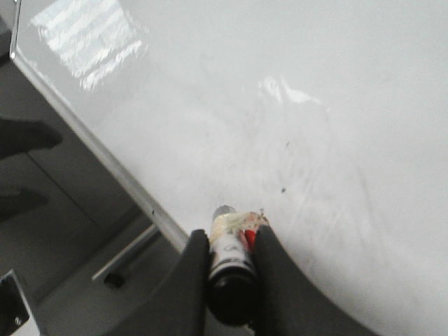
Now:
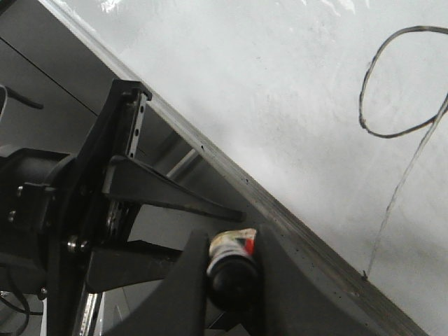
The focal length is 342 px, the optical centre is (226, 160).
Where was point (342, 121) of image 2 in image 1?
[269, 190]
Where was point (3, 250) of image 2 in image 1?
moved
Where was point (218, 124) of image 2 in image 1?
[169, 190]
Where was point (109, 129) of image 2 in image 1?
moved
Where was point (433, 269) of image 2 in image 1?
hidden
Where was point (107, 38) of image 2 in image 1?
[81, 110]
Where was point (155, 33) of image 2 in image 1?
[124, 109]
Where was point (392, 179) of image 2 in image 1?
[307, 242]
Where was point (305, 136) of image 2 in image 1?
[240, 202]
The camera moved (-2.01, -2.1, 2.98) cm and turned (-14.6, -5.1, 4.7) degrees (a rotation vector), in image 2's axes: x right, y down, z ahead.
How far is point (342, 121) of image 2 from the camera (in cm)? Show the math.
Same point in image 1: (269, 190)
Lens distortion: small
Without the rotation = (269, 190) rotated by (14.6, 5.1, -4.7) degrees = (300, 97)
Disparity in x = 300 - 342 = -42 px
Pixels from centre = 300 - 226 = 74 px
Depth = (focal length · move right - pixels from centre · move ahead) / disparity = (342 · (-2.01) - 74 · 2.98) / (-42) = (-687.42 - 220.52) / (-42) = -907.94 / (-42) = 21.6 cm
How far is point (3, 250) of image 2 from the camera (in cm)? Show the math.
Same point in image 1: it moved, so can't triangulate
Depth ≈ 18.4 cm
